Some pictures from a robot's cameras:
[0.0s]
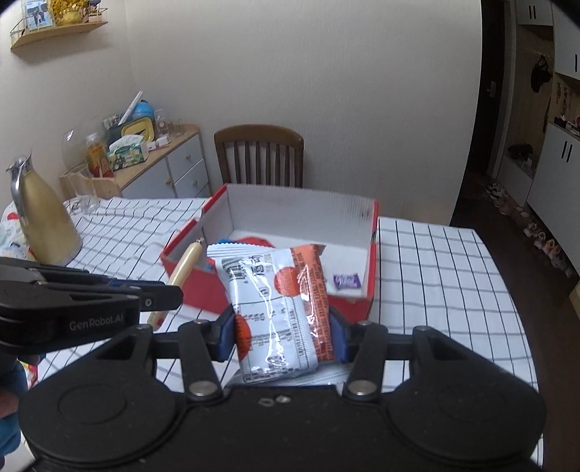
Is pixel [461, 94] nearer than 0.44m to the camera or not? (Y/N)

N.

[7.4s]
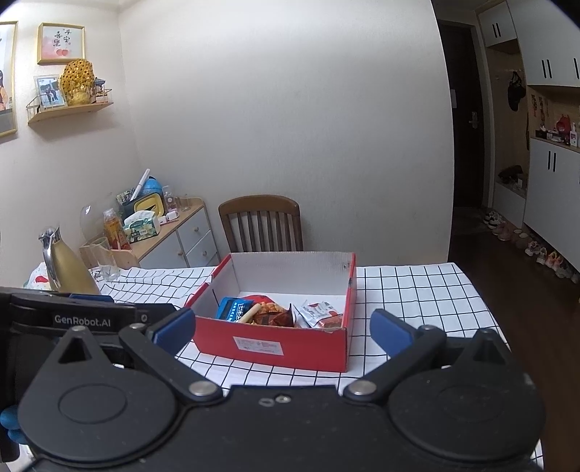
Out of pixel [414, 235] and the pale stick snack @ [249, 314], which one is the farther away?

pixel [414, 235]

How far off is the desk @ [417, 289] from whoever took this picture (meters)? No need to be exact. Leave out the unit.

0.54

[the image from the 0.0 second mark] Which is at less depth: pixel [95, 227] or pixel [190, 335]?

pixel [190, 335]

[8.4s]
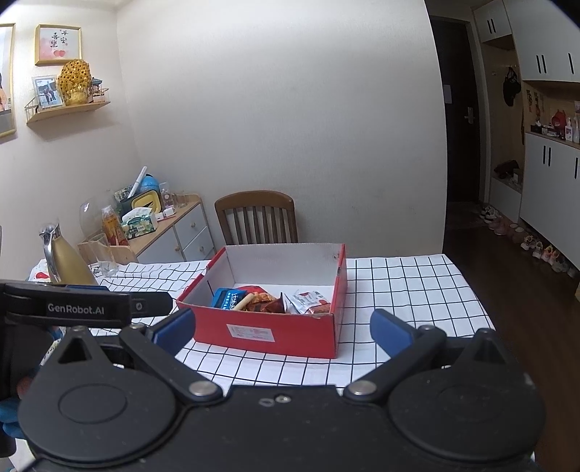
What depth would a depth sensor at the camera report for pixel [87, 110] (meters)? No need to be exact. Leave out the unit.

0.89

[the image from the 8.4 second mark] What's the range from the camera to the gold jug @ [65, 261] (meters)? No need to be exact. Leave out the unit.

0.54

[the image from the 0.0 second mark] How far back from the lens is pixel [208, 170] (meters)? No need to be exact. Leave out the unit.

1.32

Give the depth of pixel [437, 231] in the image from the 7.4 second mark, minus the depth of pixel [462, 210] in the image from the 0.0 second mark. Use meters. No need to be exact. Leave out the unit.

-0.68

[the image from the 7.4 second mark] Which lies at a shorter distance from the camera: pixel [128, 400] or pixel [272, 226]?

pixel [128, 400]

